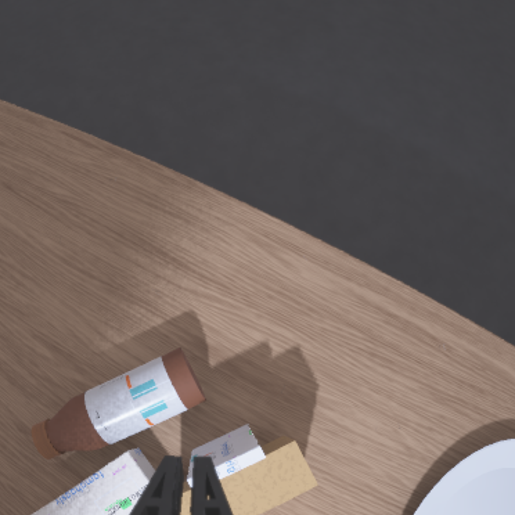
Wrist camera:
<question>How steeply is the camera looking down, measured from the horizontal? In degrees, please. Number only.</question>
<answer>67</answer>
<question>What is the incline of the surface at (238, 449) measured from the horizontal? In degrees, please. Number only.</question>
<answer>79</answer>
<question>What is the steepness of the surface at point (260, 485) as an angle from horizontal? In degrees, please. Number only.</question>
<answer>0</answer>
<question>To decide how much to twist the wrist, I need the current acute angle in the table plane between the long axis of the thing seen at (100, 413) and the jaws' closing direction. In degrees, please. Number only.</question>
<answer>26</answer>
